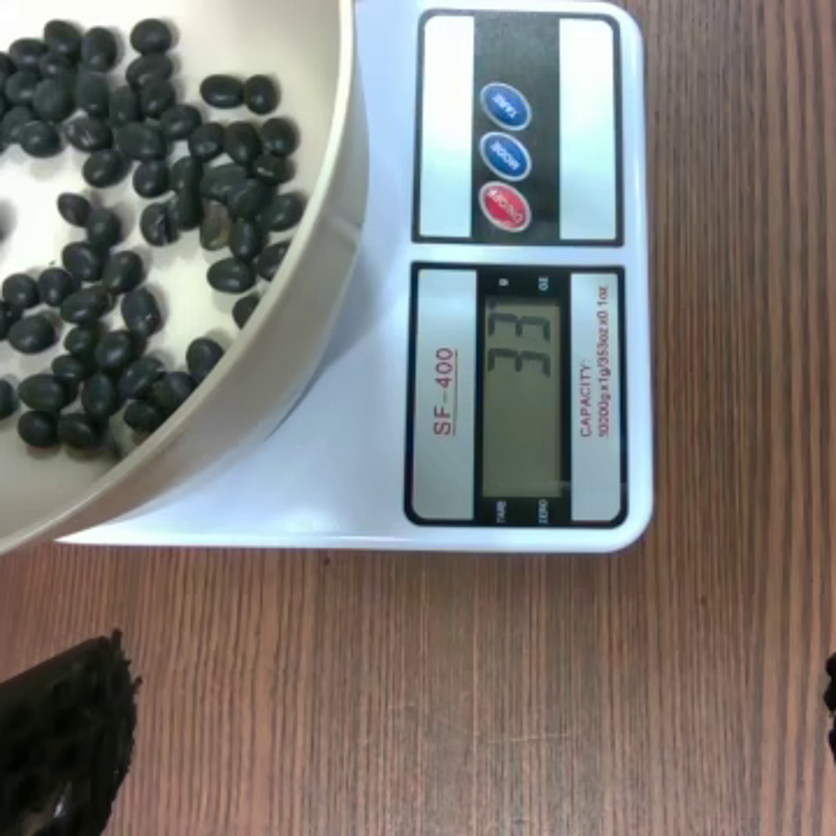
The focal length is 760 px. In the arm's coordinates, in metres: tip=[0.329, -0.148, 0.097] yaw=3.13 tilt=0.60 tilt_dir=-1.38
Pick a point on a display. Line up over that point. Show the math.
Display: at (523, 321)
Going straight down, the gripper lands at: (552, 600)
Offset right in the image ≈ -0.007 m
Offset up in the image ≈ 0.073 m
Image right, in the arm's axes = (cos(yaw), sin(yaw)) = (cos(3.13), sin(3.13)) = (-1.000, 0.012)
Image up, in the arm's axes = (-sin(yaw), cos(yaw)) = (-0.012, -1.000)
Move = offset right × image right + offset up × image up = -0.007 × (-1.000, 0.012) + 0.073 × (-0.012, -1.000) = (0.006, -0.073) m
New position = tip + move = (0.329, -0.148) + (0.006, -0.073) = (0.335, -0.221) m
Distance to move = √(0.006² + (-0.073)²) = 0.073 m
Lined up before the move (within 0.02 m)? 0.073 ≥ 0.02, so no
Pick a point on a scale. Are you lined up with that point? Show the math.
Scale: at (460, 442)
Going straight down, the gripper lands at: (552, 600)
Offset right in the image ≈ -0.021 m
Offset up in the image ≈ 0.041 m
Image right, in the arm's axes = (cos(yaw), sin(yaw)) = (cos(3.13), sin(3.13)) = (-1.000, 0.012)
Image up, in the arm's axes = (-sin(yaw), cos(yaw)) = (-0.012, -1.000)
Move = offset right × image right + offset up × image up = -0.021 × (-1.000, 0.012) + 0.041 × (-0.012, -1.000) = (0.021, -0.041) m
New position = tip + move = (0.329, -0.148) + (0.021, -0.041) = (0.350, -0.189) m
Distance to move = √(0.021² + (-0.041)²) = 0.046 m
Lined up (within 0.02 m)? 0.046 ≥ 0.02, so no
